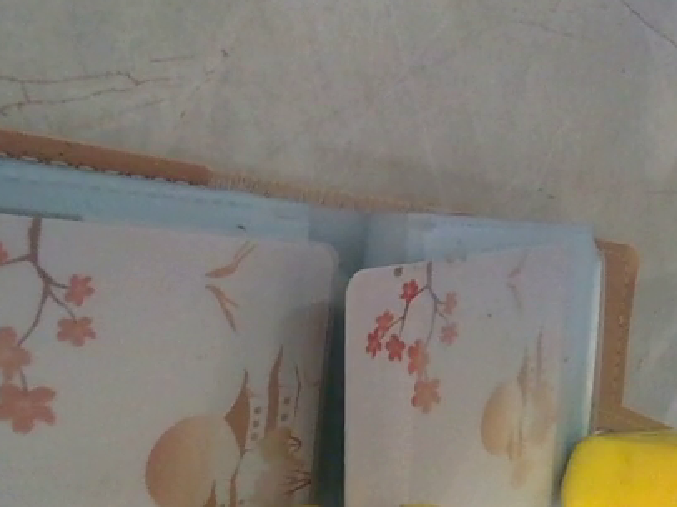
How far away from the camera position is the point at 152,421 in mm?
75

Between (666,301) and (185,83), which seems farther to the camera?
(666,301)

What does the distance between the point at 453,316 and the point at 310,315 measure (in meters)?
0.022

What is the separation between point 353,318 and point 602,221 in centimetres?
8.4

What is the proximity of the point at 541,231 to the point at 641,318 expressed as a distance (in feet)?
0.154

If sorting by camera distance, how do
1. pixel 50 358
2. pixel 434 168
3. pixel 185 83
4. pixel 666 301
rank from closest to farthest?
pixel 50 358, pixel 185 83, pixel 434 168, pixel 666 301

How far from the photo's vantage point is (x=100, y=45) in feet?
0.270

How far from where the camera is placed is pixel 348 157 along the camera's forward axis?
0.103 m

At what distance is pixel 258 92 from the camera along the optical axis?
94 millimetres

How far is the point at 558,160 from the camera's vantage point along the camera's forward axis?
0.131 meters

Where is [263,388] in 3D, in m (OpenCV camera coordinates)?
(-0.010, 0.017, 0.083)

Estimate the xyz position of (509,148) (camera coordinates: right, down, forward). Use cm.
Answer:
(3.2, -2.0, 12.3)

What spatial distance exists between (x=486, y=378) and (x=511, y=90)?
5.5 cm

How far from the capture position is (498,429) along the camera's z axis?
10.5 cm

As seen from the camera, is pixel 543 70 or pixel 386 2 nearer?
pixel 386 2

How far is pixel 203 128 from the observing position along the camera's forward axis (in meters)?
0.090

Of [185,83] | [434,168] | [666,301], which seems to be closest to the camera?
[185,83]

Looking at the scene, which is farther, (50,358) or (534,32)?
(534,32)

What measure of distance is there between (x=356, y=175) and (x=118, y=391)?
51 mm

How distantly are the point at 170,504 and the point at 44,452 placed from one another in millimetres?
17

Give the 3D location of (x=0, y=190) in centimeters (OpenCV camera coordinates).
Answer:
(-3.4, -0.6, 6.7)

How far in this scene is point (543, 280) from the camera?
0.354 feet

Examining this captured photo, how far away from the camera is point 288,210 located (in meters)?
0.097
